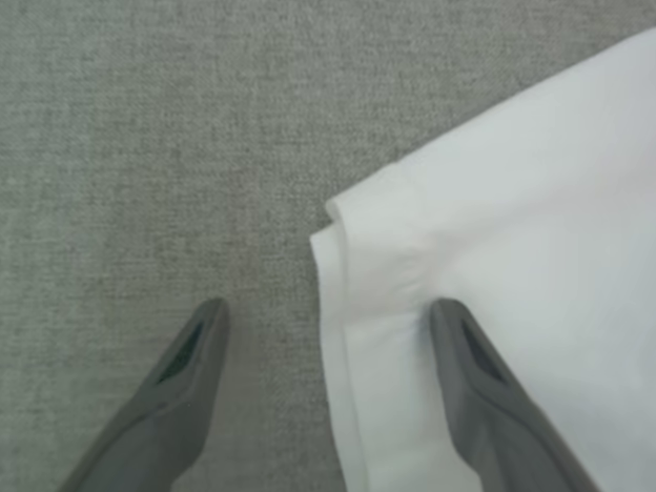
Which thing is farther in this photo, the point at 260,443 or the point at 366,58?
the point at 366,58

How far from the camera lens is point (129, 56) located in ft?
0.377

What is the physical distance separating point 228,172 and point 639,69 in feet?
0.324

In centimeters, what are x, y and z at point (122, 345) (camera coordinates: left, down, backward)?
(3.9, 1.9, -9.7)

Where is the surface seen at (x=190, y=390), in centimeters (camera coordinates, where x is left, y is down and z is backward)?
(2.2, 2.3, -8.1)

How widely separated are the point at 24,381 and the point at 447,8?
0.124 meters

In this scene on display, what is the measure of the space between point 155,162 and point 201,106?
0.016 m

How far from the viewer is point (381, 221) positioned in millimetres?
104

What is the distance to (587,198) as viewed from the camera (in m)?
0.113

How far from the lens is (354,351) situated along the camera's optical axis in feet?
0.331

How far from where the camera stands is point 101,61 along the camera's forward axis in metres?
0.114

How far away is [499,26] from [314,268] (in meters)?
0.076

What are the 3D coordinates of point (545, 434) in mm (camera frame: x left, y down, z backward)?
(-30, 26, -71)

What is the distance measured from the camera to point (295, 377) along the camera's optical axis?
0.326 feet

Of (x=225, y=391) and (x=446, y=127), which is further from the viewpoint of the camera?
(x=446, y=127)

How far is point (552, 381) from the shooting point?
10.2 cm

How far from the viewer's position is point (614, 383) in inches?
4.02

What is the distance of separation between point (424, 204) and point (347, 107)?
0.096ft

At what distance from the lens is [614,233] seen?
0.112 m

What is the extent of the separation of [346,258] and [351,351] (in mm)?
19
